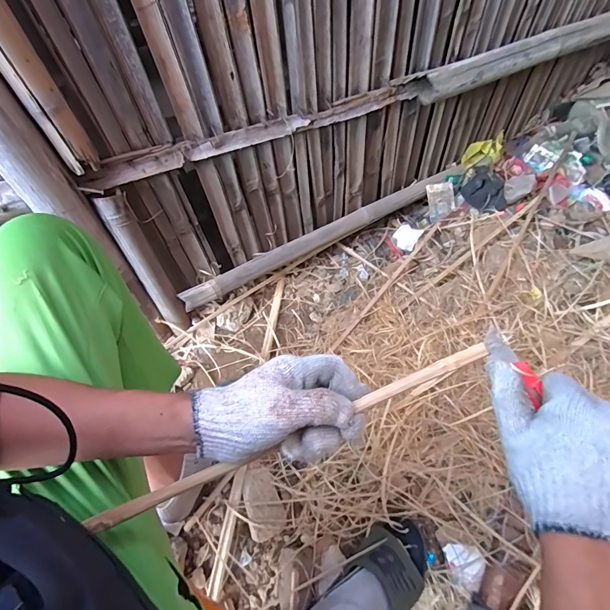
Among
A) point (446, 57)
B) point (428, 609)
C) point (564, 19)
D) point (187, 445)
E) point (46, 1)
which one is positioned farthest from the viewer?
point (564, 19)

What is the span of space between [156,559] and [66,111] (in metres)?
0.561

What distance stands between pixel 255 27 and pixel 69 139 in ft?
1.081

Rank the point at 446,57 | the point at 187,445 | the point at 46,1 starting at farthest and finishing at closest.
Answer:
the point at 446,57
the point at 46,1
the point at 187,445

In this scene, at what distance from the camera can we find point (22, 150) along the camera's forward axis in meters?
0.542

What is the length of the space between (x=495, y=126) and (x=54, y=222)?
107.5 centimetres

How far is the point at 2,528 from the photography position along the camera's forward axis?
0.744ft

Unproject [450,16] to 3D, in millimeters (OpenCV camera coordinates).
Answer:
(279, -552, 750)

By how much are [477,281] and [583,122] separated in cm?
60.7

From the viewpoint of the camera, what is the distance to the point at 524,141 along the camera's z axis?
3.776 feet

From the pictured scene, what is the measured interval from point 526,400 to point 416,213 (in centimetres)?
82.7

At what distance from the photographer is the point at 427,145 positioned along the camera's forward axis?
38.72 inches

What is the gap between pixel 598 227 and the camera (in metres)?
0.977

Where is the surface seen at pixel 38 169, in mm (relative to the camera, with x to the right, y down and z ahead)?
(-385, -195, 566)

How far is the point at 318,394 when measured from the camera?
335 mm

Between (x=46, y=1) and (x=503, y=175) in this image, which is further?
(x=503, y=175)

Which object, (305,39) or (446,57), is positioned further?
(446,57)

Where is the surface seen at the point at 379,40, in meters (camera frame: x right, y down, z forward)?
(0.138, -0.488, 0.723)

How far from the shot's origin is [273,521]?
70.8 centimetres

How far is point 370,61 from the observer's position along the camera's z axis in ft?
2.424

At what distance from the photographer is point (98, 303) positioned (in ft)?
1.614

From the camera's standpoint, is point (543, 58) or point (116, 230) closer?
point (116, 230)

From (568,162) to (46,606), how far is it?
133.0 cm
